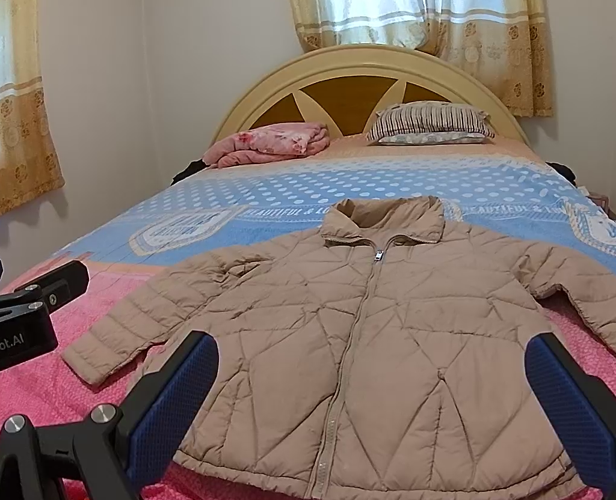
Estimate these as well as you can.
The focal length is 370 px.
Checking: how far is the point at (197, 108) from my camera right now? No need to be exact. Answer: 90 inches
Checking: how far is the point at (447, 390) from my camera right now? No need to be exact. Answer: 12 inches
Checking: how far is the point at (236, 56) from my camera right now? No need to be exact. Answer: 82 inches
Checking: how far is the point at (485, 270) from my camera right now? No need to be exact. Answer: 19 inches
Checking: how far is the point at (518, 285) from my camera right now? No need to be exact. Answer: 18 inches
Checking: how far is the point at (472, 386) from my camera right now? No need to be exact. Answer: 12 inches
